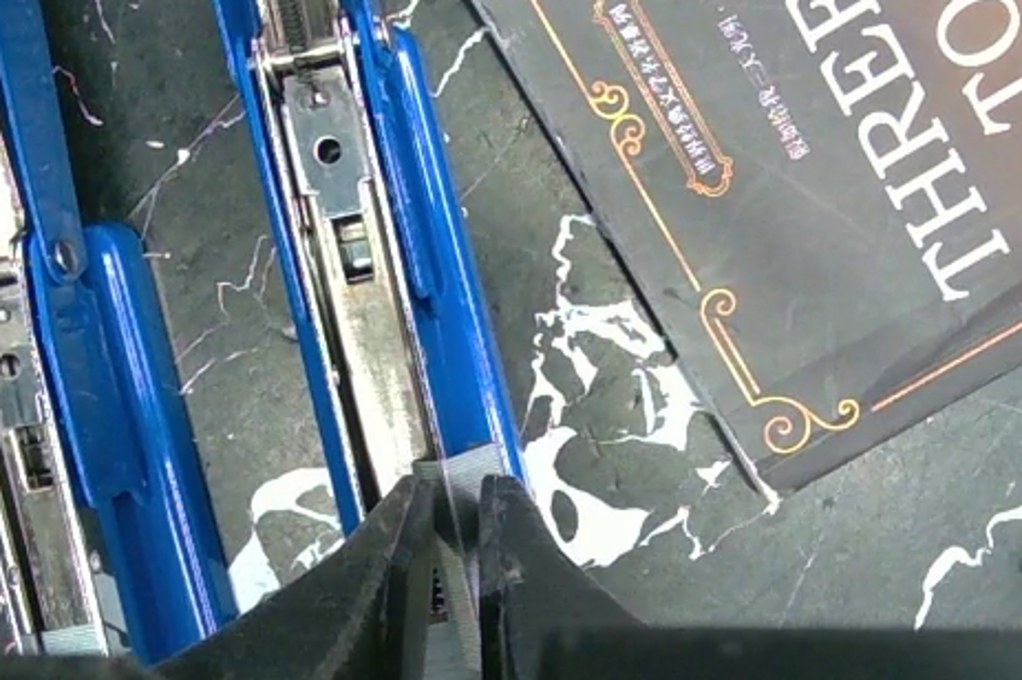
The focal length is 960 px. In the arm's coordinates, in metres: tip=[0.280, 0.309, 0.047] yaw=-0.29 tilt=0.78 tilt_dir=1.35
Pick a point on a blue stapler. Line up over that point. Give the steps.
Blue stapler: at (36, 290)
Spot straight below the gripper: (469, 461)
Offset right in the image ≈ -0.066 m
Offset up in the image ≈ 0.032 m
Image right, in the arm's axes = (cos(yaw), sin(yaw)) = (cos(-0.29), sin(-0.29)) = (0.958, -0.286)
Image up, in the arm's axes = (-sin(yaw), cos(yaw)) = (0.286, 0.958)
Move = offset right × image right + offset up × image up = -0.066 × (0.958, -0.286) + 0.032 × (0.286, 0.958) = (-0.054, 0.050) m
New position = tip + move = (0.280, 0.309) + (-0.054, 0.050) = (0.226, 0.359) m
Distance to move = √((-0.054)² + 0.050²) = 0.074 m
Lined up already (within 0.02 m)? 0.074 ≥ 0.02, so no
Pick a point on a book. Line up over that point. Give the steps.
Book: at (939, 80)
Spot straight below the gripper: (469, 461)
Offset right in the image ≈ 0.079 m
Offset up in the image ≈ 0.066 m
Image right, in the arm's axes = (cos(yaw), sin(yaw)) = (cos(-0.29), sin(-0.29)) = (0.958, -0.286)
Image up, in the arm's axes = (-sin(yaw), cos(yaw)) = (0.286, 0.958)
Move = offset right × image right + offset up × image up = 0.079 × (0.958, -0.286) + 0.066 × (0.286, 0.958) = (0.095, 0.041) m
New position = tip + move = (0.280, 0.309) + (0.095, 0.041) = (0.375, 0.350) m
Distance to move = √(0.095² + 0.041²) = 0.103 m
Lined up already (within 0.02 m)? 0.103 ≥ 0.02, so no
